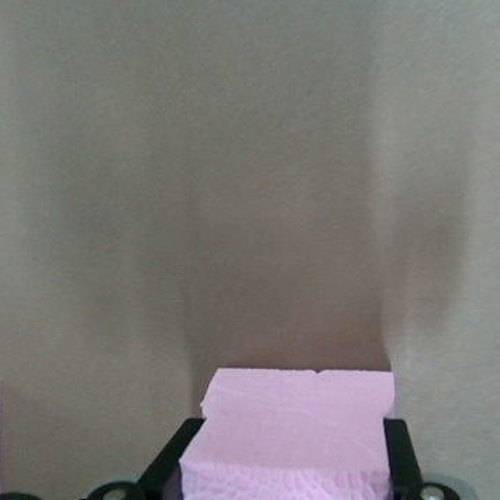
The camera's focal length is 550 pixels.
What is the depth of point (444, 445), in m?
0.190
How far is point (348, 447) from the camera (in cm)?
13.7
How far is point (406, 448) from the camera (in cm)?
14.1
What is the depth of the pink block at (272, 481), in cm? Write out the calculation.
Physical size ≈ 5.0 cm
Edges: (180, 480), (389, 483)
Size in pixels = √((389 - 180)² + (483 - 480)²) = 209 px
Depth = focal length × physical size / size in pixels = 550 × 5.0 / 209 = 13.2 cm
